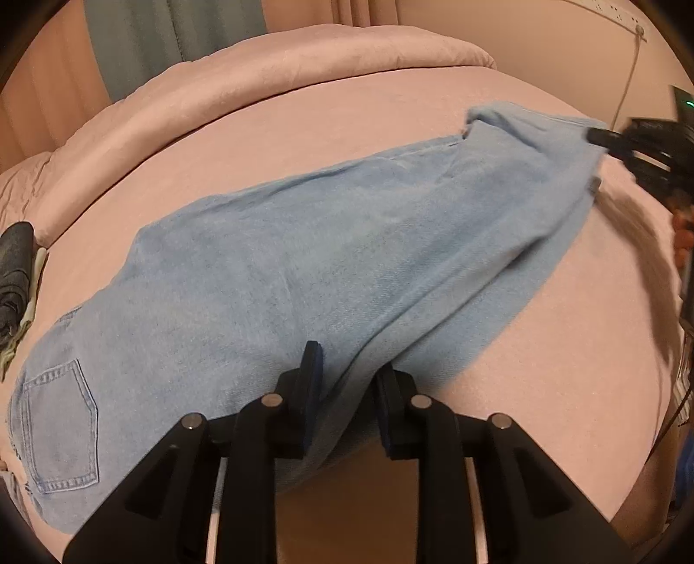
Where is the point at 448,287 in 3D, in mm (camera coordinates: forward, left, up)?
(128, -50, -3)

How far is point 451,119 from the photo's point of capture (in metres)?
0.25

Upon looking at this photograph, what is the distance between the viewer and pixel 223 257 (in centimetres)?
15.6

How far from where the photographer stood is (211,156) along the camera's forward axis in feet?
0.87

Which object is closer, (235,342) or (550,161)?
(235,342)

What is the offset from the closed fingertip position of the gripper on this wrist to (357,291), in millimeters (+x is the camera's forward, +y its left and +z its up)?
(4, -5, 30)

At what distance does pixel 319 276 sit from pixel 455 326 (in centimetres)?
7.5

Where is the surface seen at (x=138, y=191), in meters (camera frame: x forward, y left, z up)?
(0.258, 0.275, 0.118)

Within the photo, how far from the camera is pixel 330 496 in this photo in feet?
0.31

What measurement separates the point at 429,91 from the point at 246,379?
0.41 meters

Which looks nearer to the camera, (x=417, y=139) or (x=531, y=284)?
(x=531, y=284)

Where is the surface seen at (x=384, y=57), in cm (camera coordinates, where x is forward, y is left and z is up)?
(35.4, -6.5, 40.2)

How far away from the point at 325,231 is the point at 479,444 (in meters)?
0.14

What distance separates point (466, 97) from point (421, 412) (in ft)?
1.34

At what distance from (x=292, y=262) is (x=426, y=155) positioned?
0.14 metres

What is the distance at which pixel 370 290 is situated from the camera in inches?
5.27

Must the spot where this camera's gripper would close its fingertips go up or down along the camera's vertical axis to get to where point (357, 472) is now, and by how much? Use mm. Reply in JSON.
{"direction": "down", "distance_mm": 51}

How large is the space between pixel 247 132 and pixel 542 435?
0.39m

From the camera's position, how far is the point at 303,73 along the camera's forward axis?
323 millimetres

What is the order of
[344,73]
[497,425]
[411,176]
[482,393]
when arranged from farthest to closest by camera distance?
[344,73]
[411,176]
[482,393]
[497,425]

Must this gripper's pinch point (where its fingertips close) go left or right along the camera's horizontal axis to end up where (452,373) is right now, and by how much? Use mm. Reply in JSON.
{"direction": "right", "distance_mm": 49}

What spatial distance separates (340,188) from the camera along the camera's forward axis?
0.600 feet

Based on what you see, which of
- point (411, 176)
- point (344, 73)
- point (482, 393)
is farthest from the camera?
point (344, 73)

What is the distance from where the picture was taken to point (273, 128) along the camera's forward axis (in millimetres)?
276

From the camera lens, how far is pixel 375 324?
124mm

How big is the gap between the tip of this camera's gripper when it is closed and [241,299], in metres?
0.06

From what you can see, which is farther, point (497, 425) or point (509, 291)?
point (509, 291)
